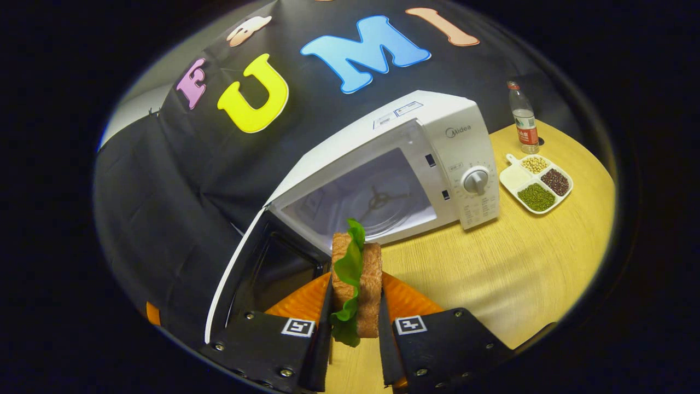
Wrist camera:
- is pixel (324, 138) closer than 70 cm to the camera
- yes
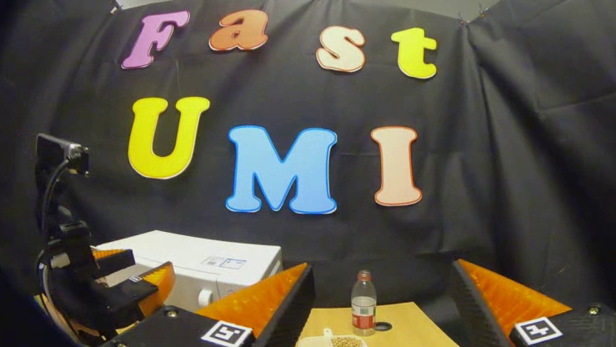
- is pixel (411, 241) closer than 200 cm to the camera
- yes
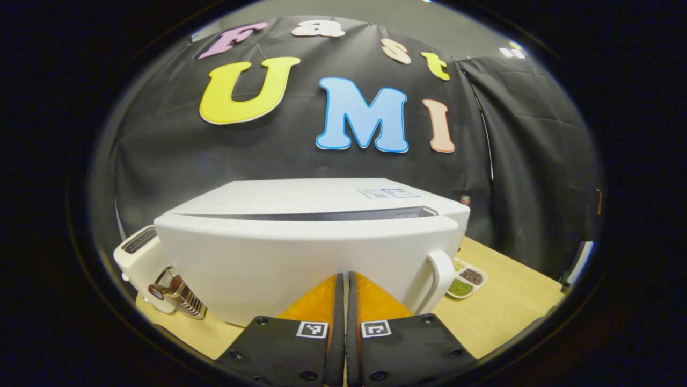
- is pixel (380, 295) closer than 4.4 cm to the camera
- no
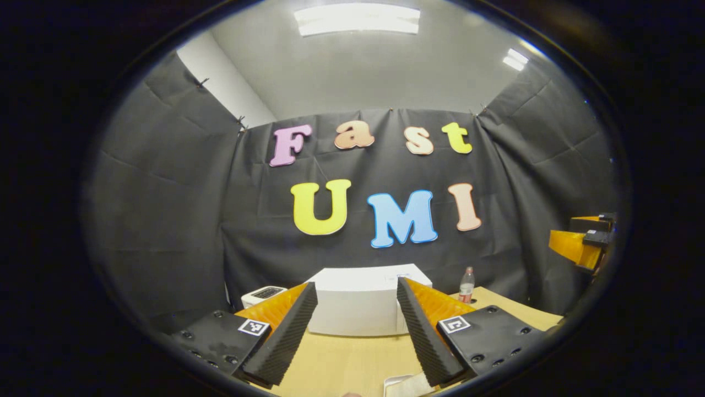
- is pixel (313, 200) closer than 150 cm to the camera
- yes
